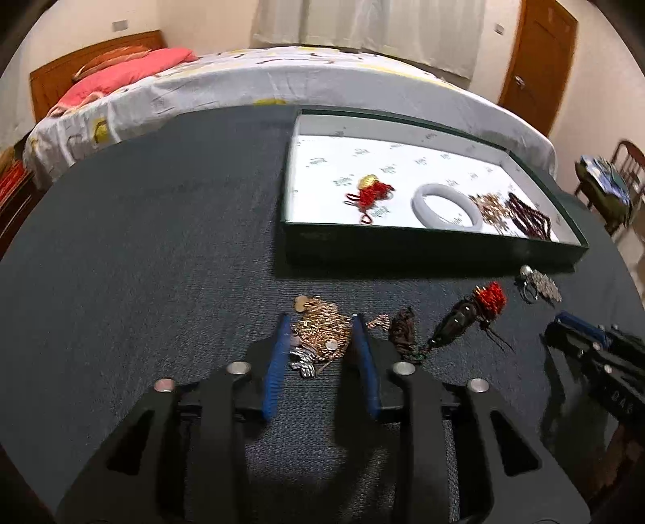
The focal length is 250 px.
How far away from the viewer does pixel (490, 195) sit? In centimeters, please. Leave out the unit. 21.9
Report the depth value at pixel (198, 268). In centimeters, please. Leave out the unit. 14.5
please estimate depth for pixel (363, 287)
In centimeters, please. Leave out the unit. 14.7
Pixel (336, 63) — depth? In centimeters, please. Leave out the unit. 47.2
From this vantage point, how far off is pixel (313, 266)? In centimeters, please. Leave out the unit. 15.3
